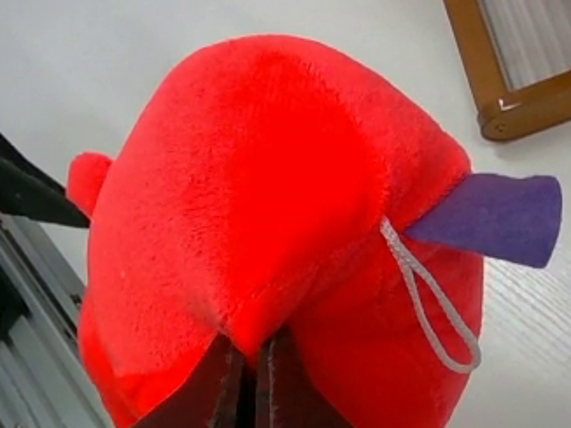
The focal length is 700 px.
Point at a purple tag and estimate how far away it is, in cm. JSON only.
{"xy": [507, 218], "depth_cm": 14.6}
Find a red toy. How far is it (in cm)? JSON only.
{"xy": [268, 178], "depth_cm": 14.5}
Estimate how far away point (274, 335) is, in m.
0.131
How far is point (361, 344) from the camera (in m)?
0.150
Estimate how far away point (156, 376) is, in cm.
15.0
